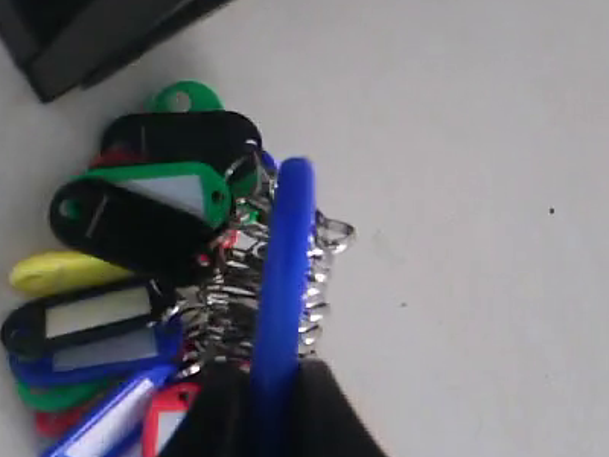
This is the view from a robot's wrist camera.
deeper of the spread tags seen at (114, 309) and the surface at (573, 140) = The surface at (573, 140)
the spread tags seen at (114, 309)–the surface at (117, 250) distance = 16 millimeters
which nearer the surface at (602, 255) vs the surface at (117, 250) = The surface at (117, 250)
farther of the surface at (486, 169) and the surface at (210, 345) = The surface at (486, 169)
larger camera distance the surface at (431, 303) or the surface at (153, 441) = The surface at (431, 303)
